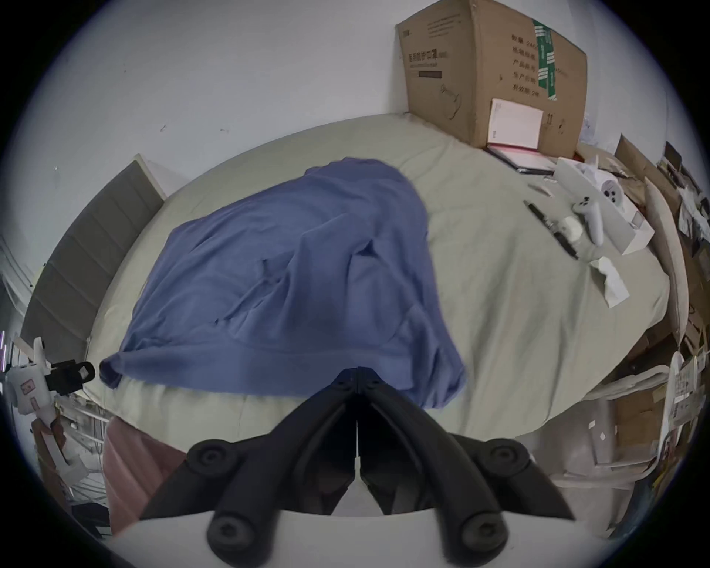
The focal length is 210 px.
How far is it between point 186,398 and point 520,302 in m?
0.432

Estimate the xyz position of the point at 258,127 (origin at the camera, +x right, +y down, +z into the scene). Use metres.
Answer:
(-0.481, -0.780, 0.783)

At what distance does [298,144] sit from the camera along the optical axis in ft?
2.182

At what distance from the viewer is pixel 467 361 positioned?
0.566 feet

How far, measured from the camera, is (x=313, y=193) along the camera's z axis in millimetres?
366

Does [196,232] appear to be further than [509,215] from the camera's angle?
Yes

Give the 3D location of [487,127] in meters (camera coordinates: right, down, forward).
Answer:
(0.369, -0.438, 0.398)

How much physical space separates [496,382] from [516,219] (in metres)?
0.263

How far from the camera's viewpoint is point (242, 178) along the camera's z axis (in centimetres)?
56.4

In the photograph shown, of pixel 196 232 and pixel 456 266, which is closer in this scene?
pixel 456 266

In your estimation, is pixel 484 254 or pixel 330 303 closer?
pixel 330 303

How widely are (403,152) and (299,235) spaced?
357 mm

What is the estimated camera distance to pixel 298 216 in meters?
0.341

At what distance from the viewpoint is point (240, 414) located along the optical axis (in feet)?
0.579

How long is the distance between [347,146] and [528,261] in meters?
0.545

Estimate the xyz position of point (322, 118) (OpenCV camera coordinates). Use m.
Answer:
(-0.159, -0.813, 0.811)

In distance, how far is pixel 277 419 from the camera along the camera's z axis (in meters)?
0.171

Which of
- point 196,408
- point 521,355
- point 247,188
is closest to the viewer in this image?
point 521,355

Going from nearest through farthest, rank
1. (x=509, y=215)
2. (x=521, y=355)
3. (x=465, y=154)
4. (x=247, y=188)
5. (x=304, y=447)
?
(x=304, y=447)
(x=521, y=355)
(x=509, y=215)
(x=465, y=154)
(x=247, y=188)

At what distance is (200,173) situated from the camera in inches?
34.80

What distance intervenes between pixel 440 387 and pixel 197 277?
1.267ft

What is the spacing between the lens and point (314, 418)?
64 mm

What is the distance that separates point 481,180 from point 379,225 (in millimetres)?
262
